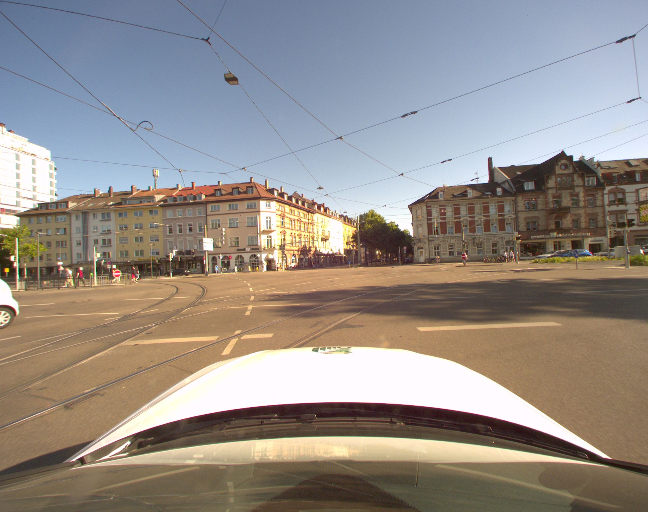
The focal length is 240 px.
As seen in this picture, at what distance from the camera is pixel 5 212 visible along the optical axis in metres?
68.9

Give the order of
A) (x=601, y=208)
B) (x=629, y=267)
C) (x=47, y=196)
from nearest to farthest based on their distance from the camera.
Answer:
(x=629, y=267)
(x=601, y=208)
(x=47, y=196)

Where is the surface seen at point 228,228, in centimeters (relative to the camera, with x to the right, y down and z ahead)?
(-1994, -510, 4852)

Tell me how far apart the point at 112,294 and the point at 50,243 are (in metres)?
61.9

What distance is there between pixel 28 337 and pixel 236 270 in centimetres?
4286

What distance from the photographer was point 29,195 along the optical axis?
74.0 metres

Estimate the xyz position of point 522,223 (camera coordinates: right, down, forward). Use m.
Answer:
(33.95, -5.39, 42.54)

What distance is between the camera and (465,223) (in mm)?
43718

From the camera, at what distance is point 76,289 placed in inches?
724

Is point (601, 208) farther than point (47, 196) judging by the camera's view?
No

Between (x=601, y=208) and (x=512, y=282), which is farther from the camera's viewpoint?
(x=601, y=208)

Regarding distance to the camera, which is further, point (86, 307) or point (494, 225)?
point (494, 225)

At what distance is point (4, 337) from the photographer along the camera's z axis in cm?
570

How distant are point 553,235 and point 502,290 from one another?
143 ft

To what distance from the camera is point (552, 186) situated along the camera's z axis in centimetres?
4135

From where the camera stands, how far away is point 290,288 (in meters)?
13.1

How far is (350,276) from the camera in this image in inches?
735

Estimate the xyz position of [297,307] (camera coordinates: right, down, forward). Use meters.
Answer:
(-0.97, 1.64, 7.64)

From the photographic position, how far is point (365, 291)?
10588 millimetres

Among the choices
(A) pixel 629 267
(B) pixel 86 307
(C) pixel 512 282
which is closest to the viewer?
(B) pixel 86 307

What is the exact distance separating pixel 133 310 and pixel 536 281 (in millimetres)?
16927

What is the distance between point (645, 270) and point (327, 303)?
1861cm

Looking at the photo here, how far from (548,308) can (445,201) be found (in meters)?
41.6
